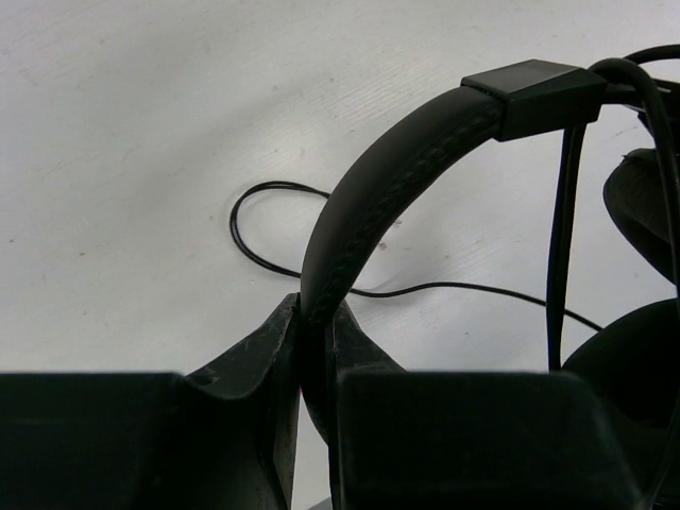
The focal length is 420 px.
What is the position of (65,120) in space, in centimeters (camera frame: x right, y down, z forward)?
(-18.3, -9.5, 28.3)

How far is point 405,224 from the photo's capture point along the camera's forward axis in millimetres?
321

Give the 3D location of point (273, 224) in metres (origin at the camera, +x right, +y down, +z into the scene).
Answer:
(-0.043, -0.025, 0.309)

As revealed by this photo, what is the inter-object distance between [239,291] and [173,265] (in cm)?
5.1

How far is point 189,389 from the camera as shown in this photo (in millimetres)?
40

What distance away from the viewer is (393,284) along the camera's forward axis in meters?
0.326

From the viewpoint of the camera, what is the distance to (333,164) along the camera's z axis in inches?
12.14

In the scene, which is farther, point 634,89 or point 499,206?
point 499,206

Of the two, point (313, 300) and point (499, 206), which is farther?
point (499, 206)

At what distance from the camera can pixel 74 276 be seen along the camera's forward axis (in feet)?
0.977

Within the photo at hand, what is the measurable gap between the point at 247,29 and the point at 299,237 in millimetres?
150

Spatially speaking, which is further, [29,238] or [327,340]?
[29,238]

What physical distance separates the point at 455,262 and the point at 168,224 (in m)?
0.219

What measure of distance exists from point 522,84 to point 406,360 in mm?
269

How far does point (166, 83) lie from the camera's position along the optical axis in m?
0.287

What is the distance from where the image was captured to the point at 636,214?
0.125m

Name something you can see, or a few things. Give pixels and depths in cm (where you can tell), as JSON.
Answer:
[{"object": "cable", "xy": [235, 222]}, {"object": "curved headband", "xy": [393, 175], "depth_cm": 9.9}]

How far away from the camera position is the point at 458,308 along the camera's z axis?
335 millimetres
